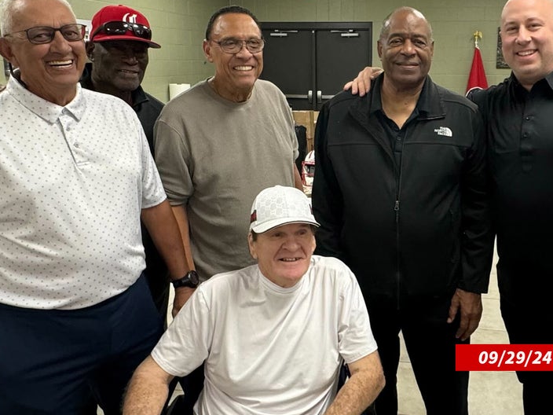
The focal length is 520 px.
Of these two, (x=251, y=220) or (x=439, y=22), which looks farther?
(x=439, y=22)

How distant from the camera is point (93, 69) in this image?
2.11 metres

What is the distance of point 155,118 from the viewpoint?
2.15 m

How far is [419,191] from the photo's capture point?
1.78 meters

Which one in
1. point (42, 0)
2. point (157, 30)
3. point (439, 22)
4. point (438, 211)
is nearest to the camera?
point (42, 0)

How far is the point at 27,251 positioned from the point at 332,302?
90 centimetres

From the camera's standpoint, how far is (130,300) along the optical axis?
163 cm

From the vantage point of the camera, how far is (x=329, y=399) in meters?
1.62

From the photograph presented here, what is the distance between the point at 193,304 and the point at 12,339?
0.51m

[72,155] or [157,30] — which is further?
[157,30]

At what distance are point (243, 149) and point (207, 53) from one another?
40cm

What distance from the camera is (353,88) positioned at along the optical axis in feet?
6.44

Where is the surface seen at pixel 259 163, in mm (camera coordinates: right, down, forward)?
(-65, -170, 1975)

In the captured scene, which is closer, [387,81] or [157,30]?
[387,81]

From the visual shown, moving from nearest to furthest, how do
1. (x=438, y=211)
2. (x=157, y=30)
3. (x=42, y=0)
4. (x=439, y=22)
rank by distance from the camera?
(x=42, y=0) < (x=438, y=211) < (x=157, y=30) < (x=439, y=22)

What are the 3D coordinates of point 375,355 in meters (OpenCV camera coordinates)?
(0.31, 0.46, 1.60)

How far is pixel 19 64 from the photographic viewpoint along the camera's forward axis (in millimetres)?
1479

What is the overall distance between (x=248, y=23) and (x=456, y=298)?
128 centimetres

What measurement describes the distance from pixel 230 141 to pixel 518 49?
1.09 metres

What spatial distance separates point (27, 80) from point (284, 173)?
98 centimetres

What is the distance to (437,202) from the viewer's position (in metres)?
1.80

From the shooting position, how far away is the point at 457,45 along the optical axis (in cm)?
717

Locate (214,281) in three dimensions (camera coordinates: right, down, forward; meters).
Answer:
(-0.19, 0.23, 1.61)
